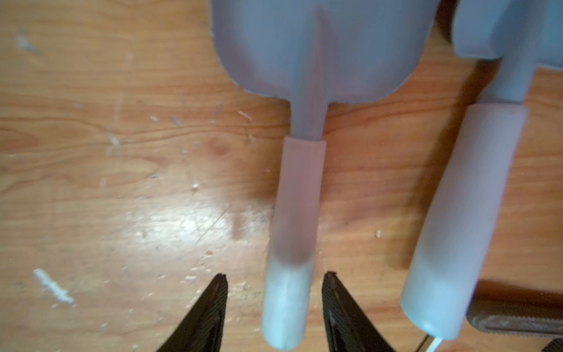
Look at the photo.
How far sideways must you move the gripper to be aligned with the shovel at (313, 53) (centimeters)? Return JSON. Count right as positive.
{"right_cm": 1.4}
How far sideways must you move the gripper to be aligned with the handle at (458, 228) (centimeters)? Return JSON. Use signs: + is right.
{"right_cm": 8.2}
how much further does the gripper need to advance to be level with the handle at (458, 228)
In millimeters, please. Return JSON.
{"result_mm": 7}
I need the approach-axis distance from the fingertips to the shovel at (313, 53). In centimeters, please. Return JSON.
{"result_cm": 2.7}
